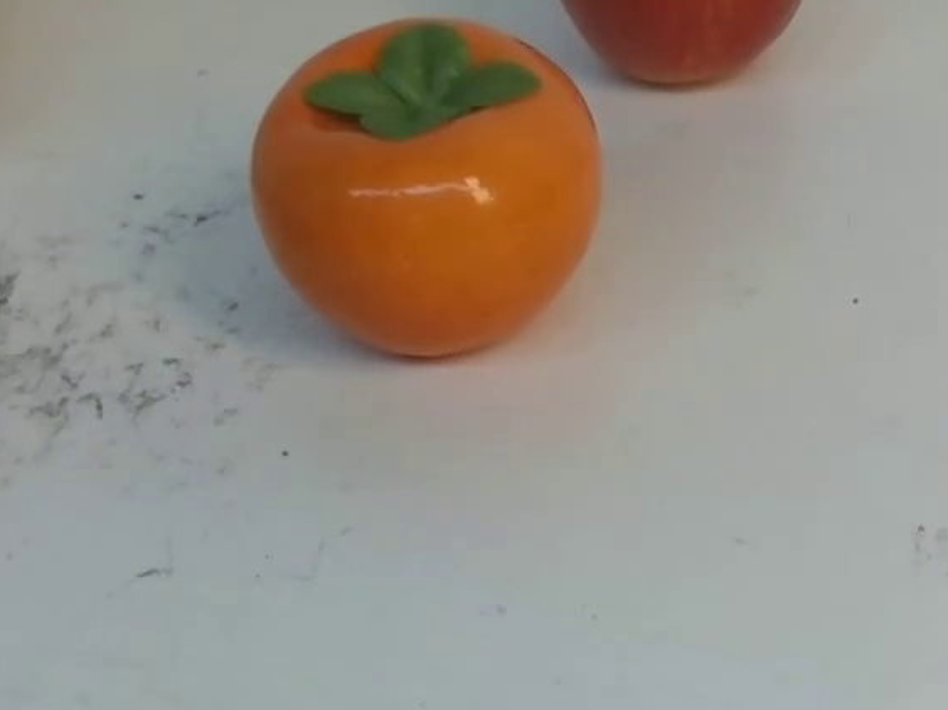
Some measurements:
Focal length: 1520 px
the orange persimmon at <426, 152>_width - 8 cm
distance camera to the orange persimmon at <426, 152> - 33 cm
